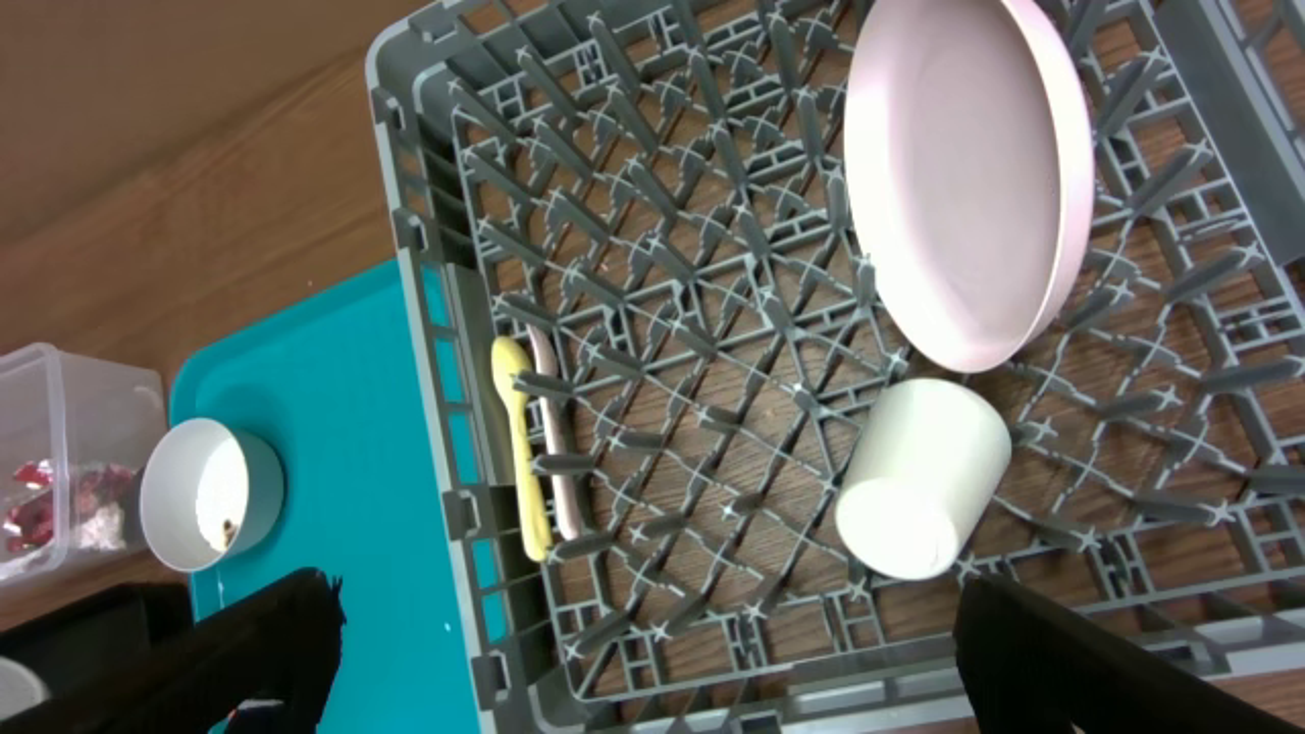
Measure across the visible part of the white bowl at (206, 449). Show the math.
True span ~ 11.6 cm
Edges: (145, 468), (267, 529)
Span in pixels = sqrt((267 - 145)**2 + (529 - 468)**2) = 136 px
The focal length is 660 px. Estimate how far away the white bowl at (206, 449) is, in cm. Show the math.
Depth = focal length * true span / span in pixels = 660 * 11.6 / 136 = 56.3 cm
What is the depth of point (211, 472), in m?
0.57
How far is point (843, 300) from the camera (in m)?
0.43
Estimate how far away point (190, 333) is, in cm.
62.3
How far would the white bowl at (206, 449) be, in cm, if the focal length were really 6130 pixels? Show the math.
Depth = focal length * true span / span in pixels = 6130 * 11.6 / 136 = 522.9 cm
